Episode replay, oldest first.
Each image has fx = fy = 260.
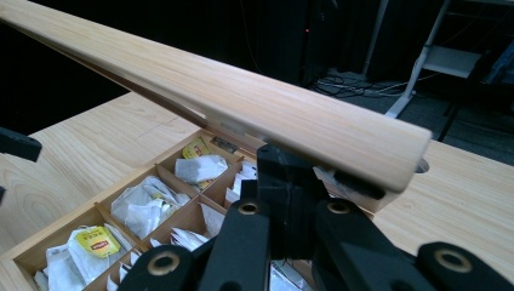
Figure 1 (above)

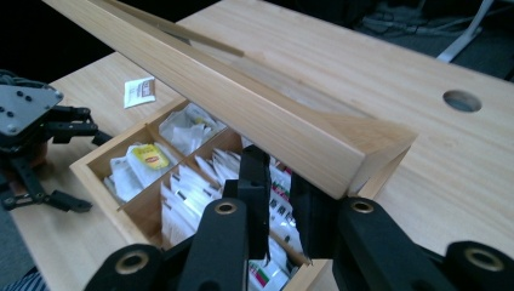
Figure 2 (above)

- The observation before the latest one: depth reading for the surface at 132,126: 1.6 ft
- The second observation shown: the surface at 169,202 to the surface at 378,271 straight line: 0.7 ft
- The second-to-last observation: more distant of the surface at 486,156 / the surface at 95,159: the surface at 486,156
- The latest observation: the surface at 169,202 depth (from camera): 0.7 ft
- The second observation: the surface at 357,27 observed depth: 6.1 ft
